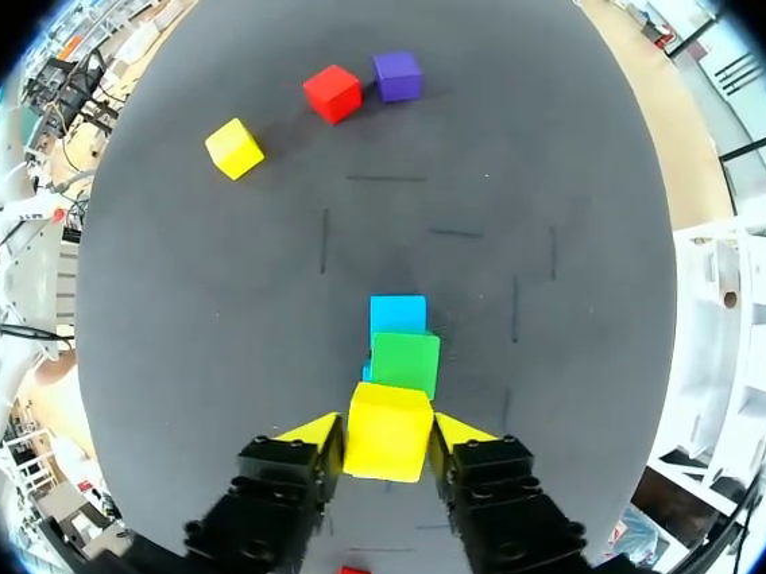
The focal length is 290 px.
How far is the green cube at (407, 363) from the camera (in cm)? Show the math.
Actual span ≈ 2.9 cm
Edge pixels: (371, 359), (437, 367)
Apparent span = √((437 − 371)² + (367 − 359)²) = 66 px
Distance = focal length × actual span / apparent span = 290 × 2.9 / 66 = 12.7 cm
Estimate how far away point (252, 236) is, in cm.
17.7
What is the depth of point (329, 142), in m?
0.18
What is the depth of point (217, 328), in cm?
17.9
